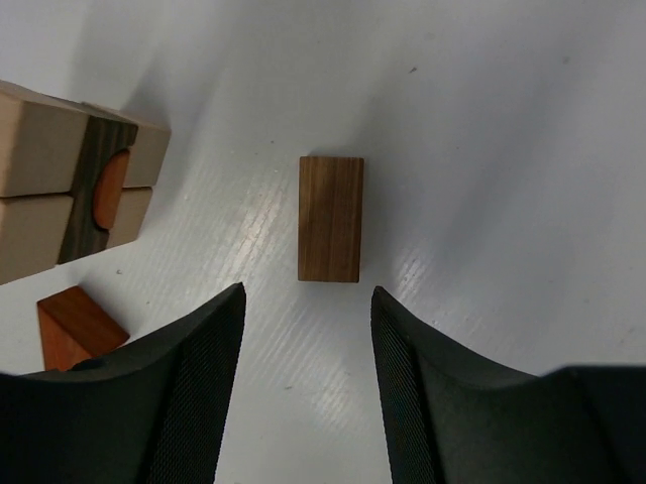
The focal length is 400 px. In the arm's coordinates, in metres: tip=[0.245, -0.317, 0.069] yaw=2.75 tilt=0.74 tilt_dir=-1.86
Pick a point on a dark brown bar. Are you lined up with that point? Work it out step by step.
Dark brown bar: at (330, 218)
Where the gripper would land if it went straight down: (318, 268)
Gap right in the image ≈ 0.006 m
Gap up in the image ≈ 0.024 m
Image right, in the arm's axes = (cos(yaw), sin(yaw)) = (cos(2.75), sin(2.75)) = (-0.924, 0.382)
Image up, in the arm's axes = (-sin(yaw), cos(yaw)) = (-0.382, -0.924)
Move = gap right · image right + gap up · image up = 0.006 · (-0.924, 0.382) + 0.024 · (-0.382, -0.924) = (-0.015, -0.020) m
Target = tip + move = (0.245, -0.317) + (-0.015, -0.020) = (0.230, -0.337) m
Length of the move = √((-0.015)² + (-0.020)²) = 0.025 m
Lined up (within 0.02 m)? 0.025 ≥ 0.02, so no
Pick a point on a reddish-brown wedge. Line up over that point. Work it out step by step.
Reddish-brown wedge: at (76, 325)
Where the gripper would land if it went straight down: (318, 268)
Gap right in the image ≈ -0.120 m
Gap up in the image ≈ -0.031 m
Image right, in the arm's axes = (cos(yaw), sin(yaw)) = (cos(2.75), sin(2.75)) = (-0.924, 0.382)
Image up, in the arm's axes = (-sin(yaw), cos(yaw)) = (-0.382, -0.924)
Move = gap right · image right + gap up · image up = -0.120 · (-0.924, 0.382) + (-0.031) · (-0.382, -0.924) = (0.123, -0.017) m
Target = tip + move = (0.245, -0.317) + (0.123, -0.017) = (0.368, -0.334) m
Length of the move = √(0.123² + (-0.017)²) = 0.124 m
Lined up to begin with (within 0.02 m)? 0.124 ≥ 0.02, so no
